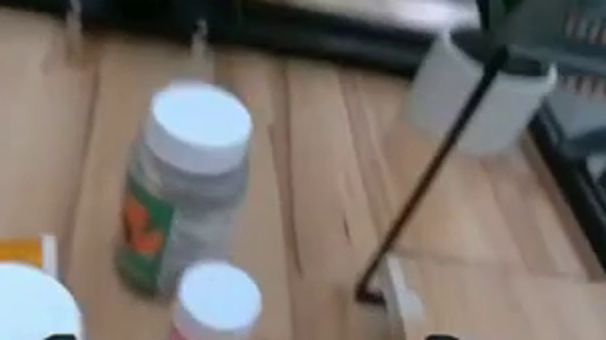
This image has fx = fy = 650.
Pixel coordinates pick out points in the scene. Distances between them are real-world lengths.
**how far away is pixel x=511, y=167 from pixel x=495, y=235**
It comes to 97mm.

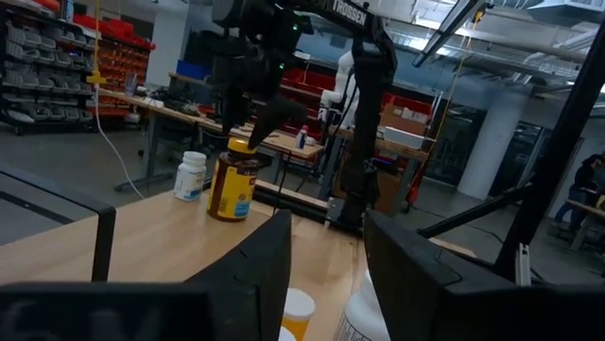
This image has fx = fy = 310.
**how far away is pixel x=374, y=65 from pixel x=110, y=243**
It comes to 580mm.

